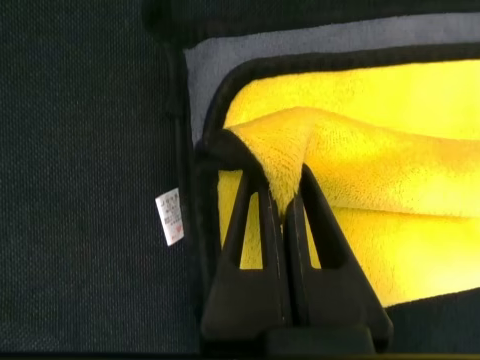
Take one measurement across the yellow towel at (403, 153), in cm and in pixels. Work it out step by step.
True size ≈ 11.6 cm
Edges: (395, 66), (417, 298)
Size in the image = √((417 - 395)² + (298 - 66)²) = 233 px
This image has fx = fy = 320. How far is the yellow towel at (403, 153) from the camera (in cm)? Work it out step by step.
Distance from the camera = focal length · true size / size in the image = 320 · 11.6 / 233 = 15.9 cm
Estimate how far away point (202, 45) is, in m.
0.16
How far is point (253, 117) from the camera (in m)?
0.15
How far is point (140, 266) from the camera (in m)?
0.16
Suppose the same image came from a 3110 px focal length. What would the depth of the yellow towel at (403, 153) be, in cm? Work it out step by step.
Distance from the camera = focal length · true size / size in the image = 3110 · 11.6 / 233 = 154.8 cm
